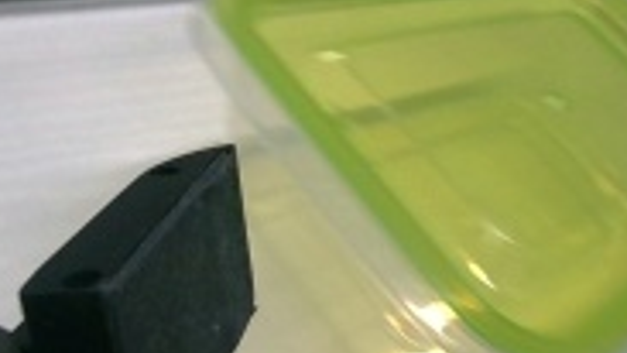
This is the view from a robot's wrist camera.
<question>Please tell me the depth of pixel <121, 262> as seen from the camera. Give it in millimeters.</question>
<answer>Looks like 81 mm.</answer>
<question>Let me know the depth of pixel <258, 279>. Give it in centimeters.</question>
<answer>I'd estimate 40.7 cm.</answer>
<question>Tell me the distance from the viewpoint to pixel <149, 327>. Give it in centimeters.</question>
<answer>It's about 8.4 cm away.</answer>
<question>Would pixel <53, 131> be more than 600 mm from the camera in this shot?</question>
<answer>No.</answer>
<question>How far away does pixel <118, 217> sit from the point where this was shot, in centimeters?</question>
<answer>That's 9.2 cm.</answer>
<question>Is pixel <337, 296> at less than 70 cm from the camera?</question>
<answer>Yes.</answer>
